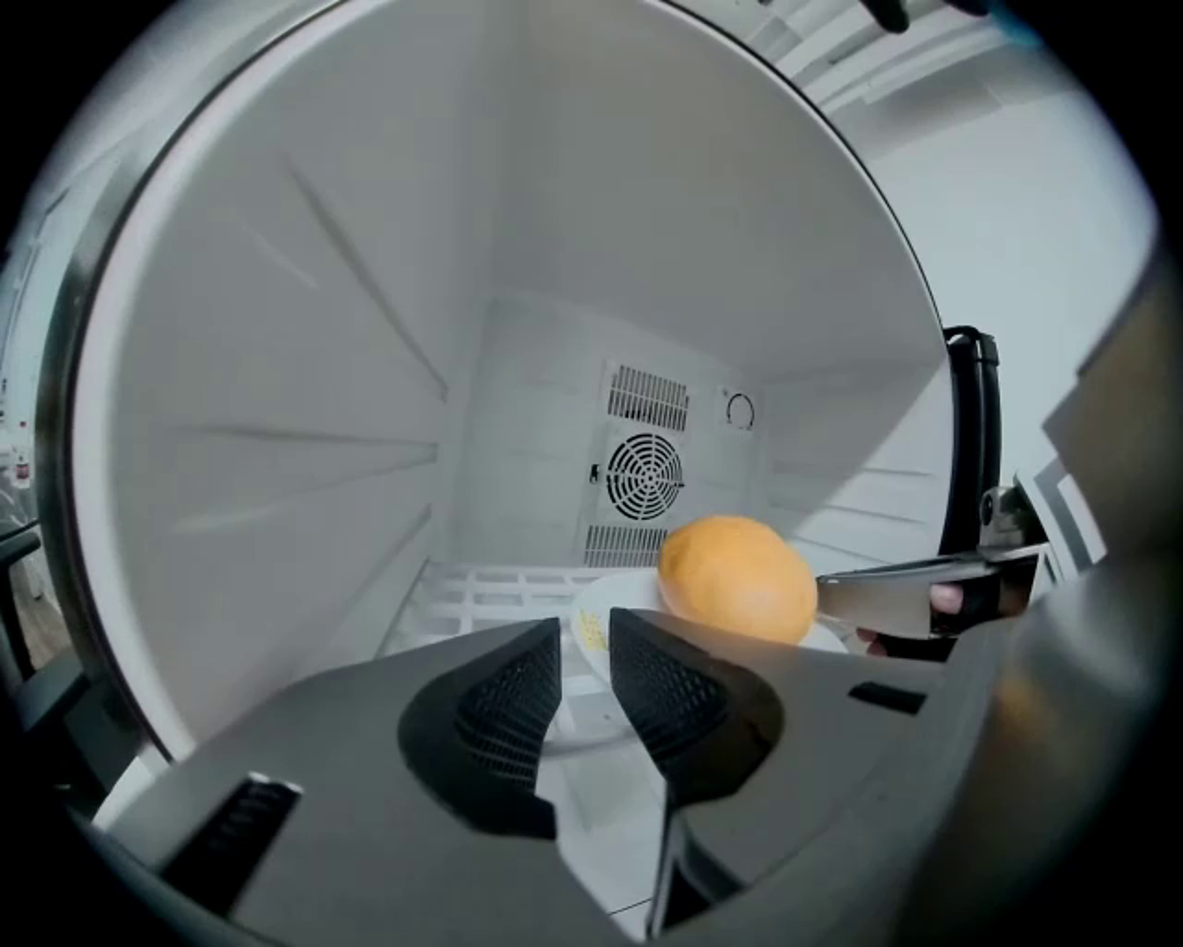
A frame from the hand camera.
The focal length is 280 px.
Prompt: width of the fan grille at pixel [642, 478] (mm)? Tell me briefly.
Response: Approximately 77 millimetres.

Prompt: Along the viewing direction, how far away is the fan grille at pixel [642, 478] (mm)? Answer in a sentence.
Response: It's roughly 245 millimetres from the lens.

